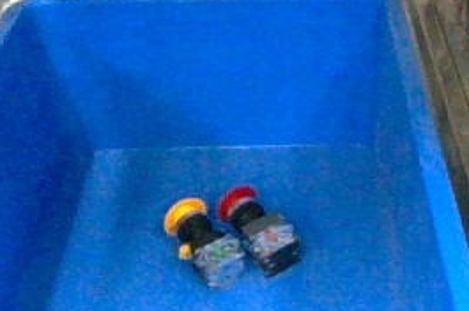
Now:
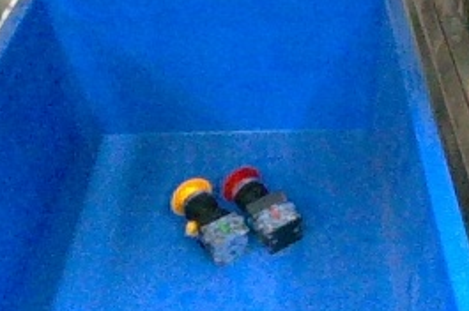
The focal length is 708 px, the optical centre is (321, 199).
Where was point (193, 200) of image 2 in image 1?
[187, 221]
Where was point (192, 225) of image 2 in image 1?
[185, 247]
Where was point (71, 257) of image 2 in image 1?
[60, 279]
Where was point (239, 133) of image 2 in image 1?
[236, 147]
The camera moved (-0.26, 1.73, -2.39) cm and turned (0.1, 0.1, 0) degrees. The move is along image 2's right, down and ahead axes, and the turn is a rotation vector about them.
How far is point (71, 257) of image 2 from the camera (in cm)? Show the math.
In image 1: (60, 279)
Lens distortion: small
With the camera's turn undone = (60, 279) rotated by (-0.1, -0.1, 0) degrees = (59, 280)
Disparity in y = 280 − 257 = 23 px
Pixels from centre = 280 − 199 = 81 px
Depth = (focal length × move down − pixels from centre × move ahead) ÷ disparity = (708 × 1.73 − 81 × (-2.39)) ÷ 23 = (1224.84 − (-193.59)) ÷ 23 = 1418.43 ÷ 23 = 61.7 cm
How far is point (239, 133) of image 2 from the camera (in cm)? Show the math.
In image 1: (236, 147)
Lens distortion: small
With the camera's turn undone = (236, 147) rotated by (-0.1, -0.1, 0) degrees = (235, 148)
Disparity in y = 148 − 133 = 15 px
Pixels from centre = 148 − 199 = -51 px
Depth = (focal length × move down − pixels from centre × move ahead) ÷ disparity = (708 × 1.73 − (-51) × (-2.39)) ÷ 15 = (1224.84 − 121.89) ÷ 15 = 1102.95 ÷ 15 = 73.5 cm
